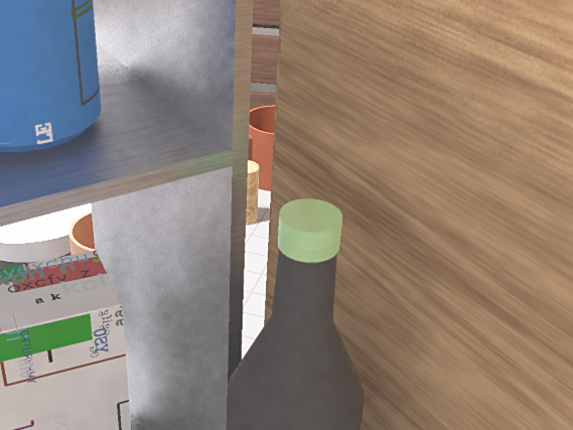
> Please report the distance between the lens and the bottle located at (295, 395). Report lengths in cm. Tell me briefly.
It's about 40.3 centimeters away.
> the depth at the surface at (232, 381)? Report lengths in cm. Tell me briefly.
Around 43.5 centimeters.
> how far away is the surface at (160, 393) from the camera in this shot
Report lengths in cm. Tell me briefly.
Its depth is about 58.5 centimeters.
